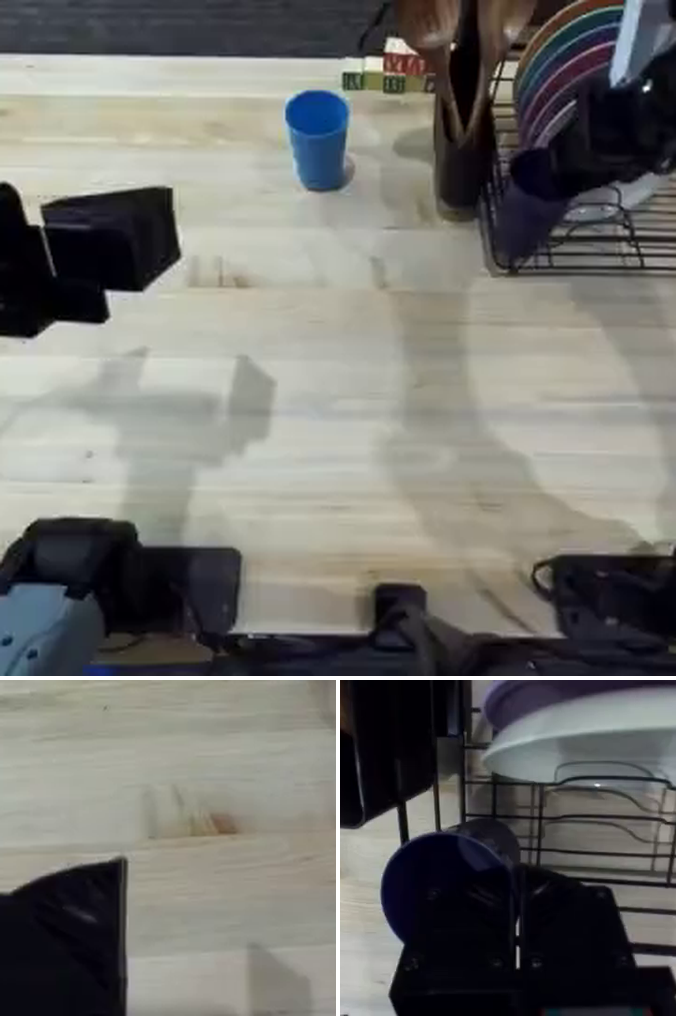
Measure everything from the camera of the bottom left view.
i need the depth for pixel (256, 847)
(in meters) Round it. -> Close to 0.49 meters.
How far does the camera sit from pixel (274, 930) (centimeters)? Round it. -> Looks like 47 centimeters.
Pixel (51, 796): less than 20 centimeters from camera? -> No
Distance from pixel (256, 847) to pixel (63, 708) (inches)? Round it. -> That's roughly 8 inches.
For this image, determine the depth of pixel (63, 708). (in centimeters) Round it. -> Depth: 51 centimeters.
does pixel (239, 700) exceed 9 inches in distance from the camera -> Yes
